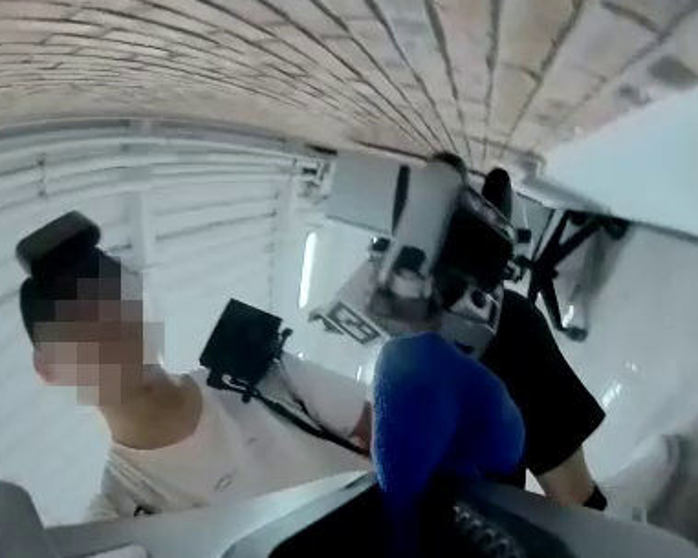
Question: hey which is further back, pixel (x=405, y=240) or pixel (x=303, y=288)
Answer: I think pixel (x=303, y=288).

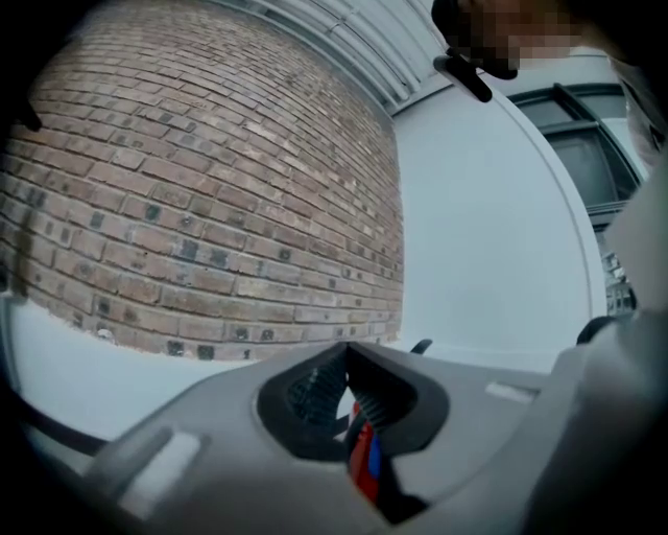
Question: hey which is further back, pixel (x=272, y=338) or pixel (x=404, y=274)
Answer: I think pixel (x=404, y=274).

